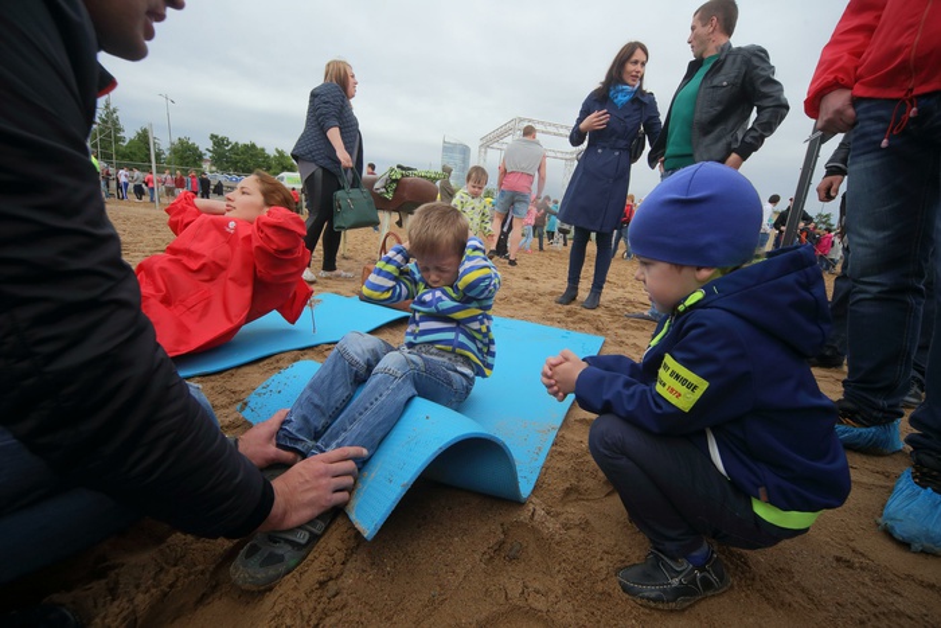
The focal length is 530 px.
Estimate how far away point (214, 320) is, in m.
1.864
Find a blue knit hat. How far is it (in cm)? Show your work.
Location: (699, 218)
Opposite edges: (628, 233), (760, 206)
Span in the image = sqrt((760 - 628)^2 + (233 - 206)^2) = 135 px
Real span ≈ 24.5 cm
Depth = focal length * real span / span in the image = 530 * 24.5 / 135 = 96.2 cm
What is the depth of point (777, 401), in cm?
87.7
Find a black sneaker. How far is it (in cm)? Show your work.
Location: (672, 581)
Opposite edges: (619, 582), (730, 578)
Span in the image = sqrt((730 - 619)^2 + (582 - 578)^2) = 111 px
Real span ≈ 20.4 cm
Depth = focal length * real span / span in the image = 530 * 20.4 / 111 = 97.4 cm
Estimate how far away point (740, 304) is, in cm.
87.6
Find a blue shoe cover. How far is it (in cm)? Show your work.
Location: (871, 437)
Opposite edges: (836, 435), (901, 439)
Span in the image = sqrt((901 - 836)^2 + (439 - 435)^2) = 65 px
Real span ≈ 17.8 cm
Depth = focal length * real span / span in the image = 530 * 17.8 / 65 = 145.1 cm
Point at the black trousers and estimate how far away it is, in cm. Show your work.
Location: (675, 490)
Opposite edges: (589, 433), (769, 546)
Span in the image = sqrt((769 - 589)^2 + (546 - 433)^2) = 213 px
Real span ≈ 38.3 cm
Depth = focal length * real span / span in the image = 530 * 38.3 / 213 = 95.3 cm
